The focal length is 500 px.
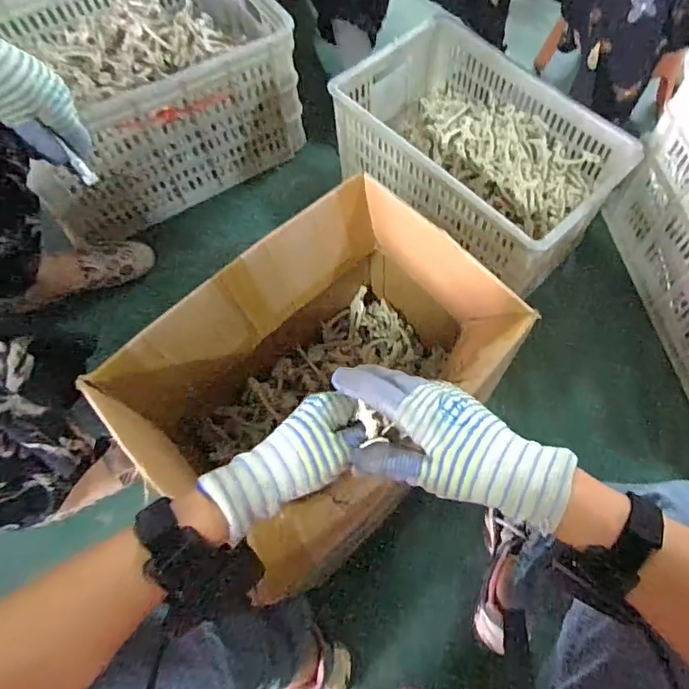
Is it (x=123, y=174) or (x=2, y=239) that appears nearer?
(x=2, y=239)

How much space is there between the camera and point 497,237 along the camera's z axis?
776 millimetres

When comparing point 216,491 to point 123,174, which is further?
point 123,174

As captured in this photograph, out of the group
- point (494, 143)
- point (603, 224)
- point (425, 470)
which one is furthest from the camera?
point (603, 224)

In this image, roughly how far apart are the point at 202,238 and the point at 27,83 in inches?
20.58

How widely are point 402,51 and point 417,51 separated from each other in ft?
0.128

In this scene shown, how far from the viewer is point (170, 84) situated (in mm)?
836

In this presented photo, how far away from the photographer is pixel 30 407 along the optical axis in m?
0.504

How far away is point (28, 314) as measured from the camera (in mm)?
878

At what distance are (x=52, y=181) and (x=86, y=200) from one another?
61mm

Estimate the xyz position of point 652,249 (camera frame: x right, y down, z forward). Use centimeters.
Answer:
(59.4, -18.3, 88.2)

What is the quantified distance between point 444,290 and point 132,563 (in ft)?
1.466

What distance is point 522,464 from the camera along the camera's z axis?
349 millimetres

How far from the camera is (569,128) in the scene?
0.845 metres

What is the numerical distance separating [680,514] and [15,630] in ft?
1.471

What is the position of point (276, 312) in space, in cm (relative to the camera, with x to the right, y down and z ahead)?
(-8.2, -4.6, 67.3)

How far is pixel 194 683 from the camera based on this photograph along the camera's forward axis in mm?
402

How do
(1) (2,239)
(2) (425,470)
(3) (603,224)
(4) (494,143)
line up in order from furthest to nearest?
(3) (603,224), (4) (494,143), (1) (2,239), (2) (425,470)

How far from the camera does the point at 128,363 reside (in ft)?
1.804

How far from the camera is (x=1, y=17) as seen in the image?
94.9 cm

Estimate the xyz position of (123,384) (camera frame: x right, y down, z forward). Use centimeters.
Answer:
(-21.8, 3.7, 55.6)

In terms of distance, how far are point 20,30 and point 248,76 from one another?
1.368ft
